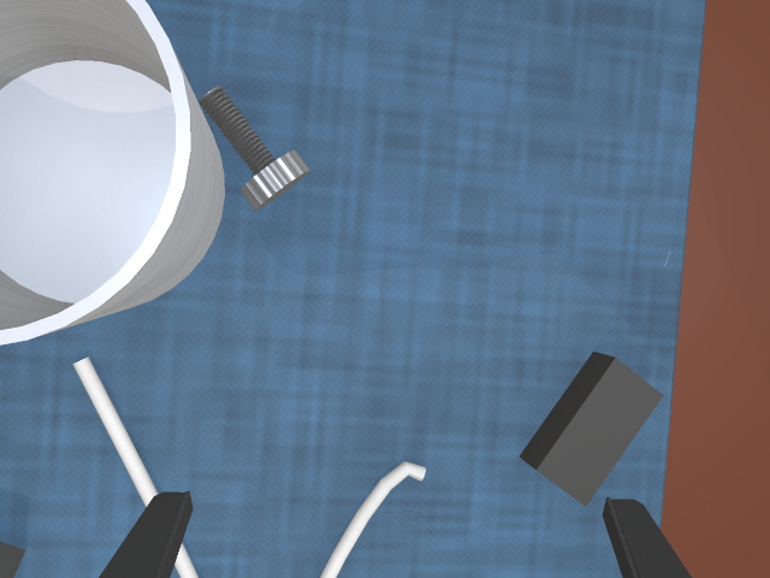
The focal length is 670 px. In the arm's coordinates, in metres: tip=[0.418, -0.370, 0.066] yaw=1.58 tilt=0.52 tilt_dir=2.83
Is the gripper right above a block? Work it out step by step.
Block: at (591, 426)
Going straight down, the gripper lands at: (337, 387)
Offset right in the picture ~ 0.094 m
Offset up in the picture ~ -0.014 m
Picture right, in the arm's axes = (cos(yaw), sin(yaw)) = (cos(1.58), sin(1.58)) = (-0.009, 1.000)
Picture up, in the arm's axes = (-sin(yaw), cos(yaw)) = (-1.000, -0.009)
Move = offset right * picture right + offset up * picture up = 0.094 * (-0.009, 1.000) + (-0.014) * (-1.000, -0.009) = (0.013, 0.094) m
Goal = tip + move = (0.418, -0.370) + (0.013, 0.094) = (0.431, -0.276) m
Length of the move = sqrt(0.013**2 + 0.094**2) = 0.095 m
Lined up (within 0.02 m)? 0.095 >= 0.02, so no
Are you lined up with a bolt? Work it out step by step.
Bolt: at (254, 152)
Going straight down, the gripper lands at: (337, 387)
Offset right in the picture ~ -0.030 m
Offset up in the picture ~ 0.083 m
Picture right, in the arm's axes = (cos(yaw), sin(yaw)) = (cos(1.58), sin(1.58)) = (-0.009, 1.000)
Picture up, in the arm's axes = (-sin(yaw), cos(yaw)) = (-1.000, -0.009)
Move = offset right * picture right + offset up * picture up = -0.030 * (-0.009, 1.000) + 0.083 * (-1.000, -0.009) = (-0.083, -0.031) m
Goal = tip + move = (0.418, -0.370) + (-0.083, -0.031) = (0.335, -0.401) m
Length of the move = sqrt((-0.083)**2 + (-0.031)**2) = 0.089 m
Lined up (within 0.02 m)? 0.089 >= 0.02, so no
